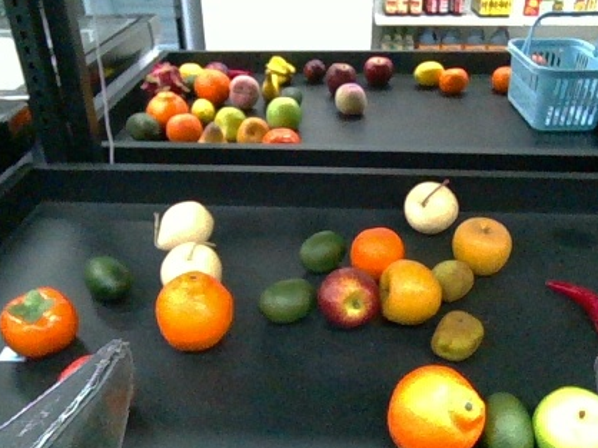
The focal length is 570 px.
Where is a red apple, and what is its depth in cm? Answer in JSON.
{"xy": [348, 295], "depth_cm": 74.3}
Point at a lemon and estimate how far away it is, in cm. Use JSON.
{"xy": [409, 289], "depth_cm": 74.4}
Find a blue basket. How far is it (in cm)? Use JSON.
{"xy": [561, 79], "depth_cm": 136.8}
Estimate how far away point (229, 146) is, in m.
1.190
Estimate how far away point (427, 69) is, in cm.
176.8
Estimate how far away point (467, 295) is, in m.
0.826
